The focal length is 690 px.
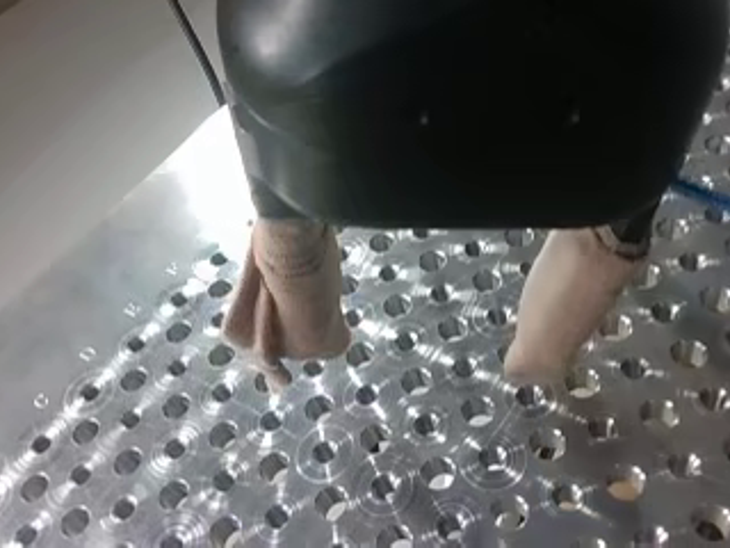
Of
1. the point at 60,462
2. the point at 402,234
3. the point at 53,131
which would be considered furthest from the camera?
the point at 53,131

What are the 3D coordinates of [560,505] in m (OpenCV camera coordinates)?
(0.046, 0.055, 0.162)

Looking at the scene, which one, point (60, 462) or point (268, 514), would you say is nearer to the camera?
point (268, 514)

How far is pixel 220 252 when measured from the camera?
0.248m

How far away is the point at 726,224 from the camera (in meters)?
0.201

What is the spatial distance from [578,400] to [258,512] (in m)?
0.088

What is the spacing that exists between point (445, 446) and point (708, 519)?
0.063 metres

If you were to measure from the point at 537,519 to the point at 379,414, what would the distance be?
5.0 cm

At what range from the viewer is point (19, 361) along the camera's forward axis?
0.237 metres

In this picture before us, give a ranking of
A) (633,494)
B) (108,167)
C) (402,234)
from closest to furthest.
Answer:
1. (633,494)
2. (402,234)
3. (108,167)

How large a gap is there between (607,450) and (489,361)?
0.040 m

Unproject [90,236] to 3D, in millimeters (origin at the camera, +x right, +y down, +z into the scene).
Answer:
(-105, -14, 271)

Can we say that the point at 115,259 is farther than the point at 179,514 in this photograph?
Yes

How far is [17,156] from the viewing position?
5.036 ft

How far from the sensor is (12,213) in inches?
55.16

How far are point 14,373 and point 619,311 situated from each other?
19.2 centimetres

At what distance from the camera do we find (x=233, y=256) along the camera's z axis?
24.5 centimetres

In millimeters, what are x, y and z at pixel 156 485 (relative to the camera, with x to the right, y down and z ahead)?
(-58, 58, 193)

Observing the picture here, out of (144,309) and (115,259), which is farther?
(115,259)

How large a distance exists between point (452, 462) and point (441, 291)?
0.185 feet

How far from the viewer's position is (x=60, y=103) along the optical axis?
1.638 metres

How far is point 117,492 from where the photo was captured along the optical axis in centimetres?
19.5

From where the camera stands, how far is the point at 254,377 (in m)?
0.208
